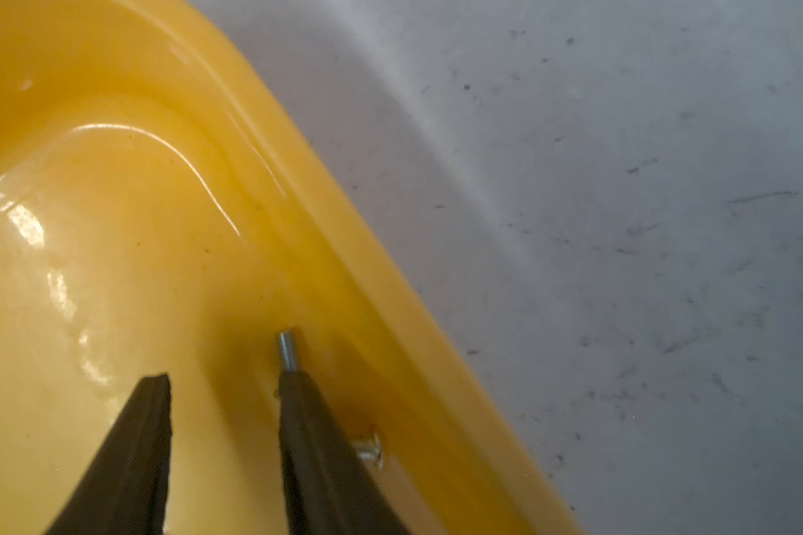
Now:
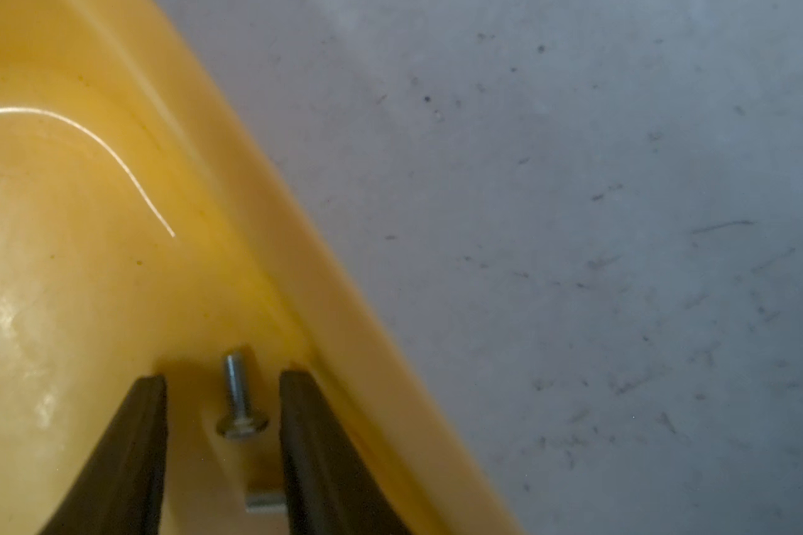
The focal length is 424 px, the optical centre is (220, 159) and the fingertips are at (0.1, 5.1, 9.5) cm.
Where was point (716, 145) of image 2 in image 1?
[751, 121]
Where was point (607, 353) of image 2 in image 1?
[652, 313]
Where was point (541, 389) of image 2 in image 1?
[587, 345]
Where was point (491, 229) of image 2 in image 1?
[532, 199]
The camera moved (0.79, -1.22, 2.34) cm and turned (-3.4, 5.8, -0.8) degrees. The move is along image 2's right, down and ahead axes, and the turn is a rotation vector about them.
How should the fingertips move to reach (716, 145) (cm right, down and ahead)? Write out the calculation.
Match in image 1: (751, 121)
Lens distortion: small
Corrected for the turn = (751, 121) rotated by (3.4, -5.8, 0.8) degrees = (656, 107)
Parallax in x = 656 - 716 = -60 px
Pixels from centre = 656 - 220 = 436 px
Depth = (focal length * move right - pixels from centre * move ahead) / parallax = (424 * 0.79 - 436 * 2.34) / (-60) = (334.96 - 1020.24) / (-60) = -685.28 / (-60) = 11.4 cm
Right of the camera = (x - centre x) * depth / focal length = (716 - 220) * 11.4 / 424 = 13.3 cm
Down from the camera = (y - centre y) * depth / focal length = (145 - 159) * 11.4 / 424 = -0.4 cm
From the fingertips = (right, down, depth) - fingertips = (13.3, -0.4, 11.4) - (0.1, 5.1, 9.5) = (13.2, -5.5, 1.9) cm
Would the fingertips close on that exact spot? no
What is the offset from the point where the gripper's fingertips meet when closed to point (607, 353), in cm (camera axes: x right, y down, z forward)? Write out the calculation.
Match in image 1: (652, 313)
Lens distortion: small
Corrected for the turn = (652, 313) rotated by (3.4, -5.8, 0.8) degrees = (564, 278)
Parallax in y = 278 - 353 = -75 px
Pixels from centre = 278 - 159 = 119 px
Depth = (focal length * move down - pixels from centre * move ahead) / parallax = (424 * (-1.22) - 119 * 2.34) / (-75) = (-517.28 - 278.46) / (-75) = -795.74 / (-75) = 10.6 cm
Right of the camera: about 9.7 cm
Down from the camera: about 4.5 cm
From the fingertips = (right, down, depth) - fingertips = (9.7, 4.5, 10.6) - (0.1, 5.1, 9.5) = (9.6, -0.6, 1.1) cm
Would the fingertips close on that exact spot? no
